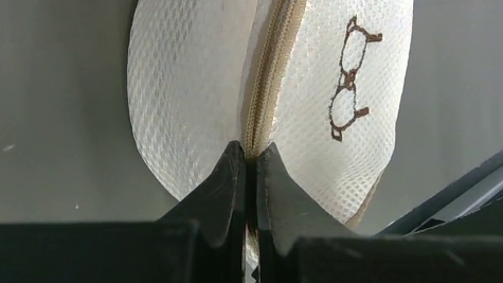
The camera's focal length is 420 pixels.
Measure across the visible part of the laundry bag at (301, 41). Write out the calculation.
True size ≈ 13.3 cm
Edge pixels: (135, 16), (407, 58)
Size in pixels = √((407 − 135)² + (58 − 16)²) = 275 px
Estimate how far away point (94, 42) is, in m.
0.184
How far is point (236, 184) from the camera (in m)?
0.102
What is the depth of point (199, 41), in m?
0.159
